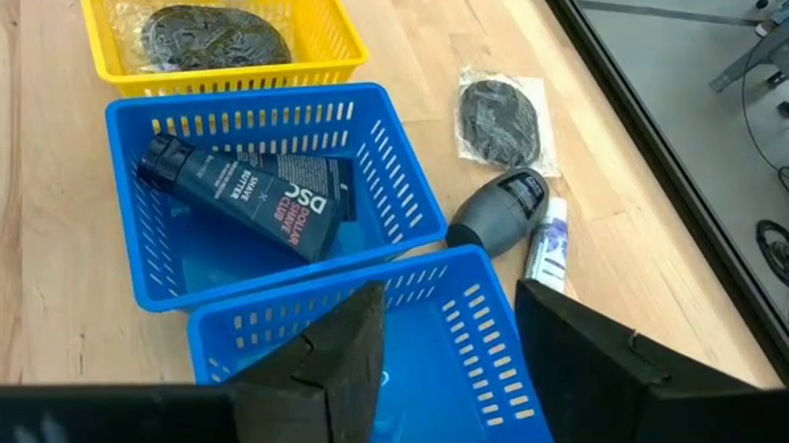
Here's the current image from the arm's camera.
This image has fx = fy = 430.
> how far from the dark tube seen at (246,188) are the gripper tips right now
151 mm
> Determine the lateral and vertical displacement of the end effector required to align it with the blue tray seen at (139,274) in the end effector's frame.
left 122 mm / down 26 mm
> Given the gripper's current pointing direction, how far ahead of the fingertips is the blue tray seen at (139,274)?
63 mm
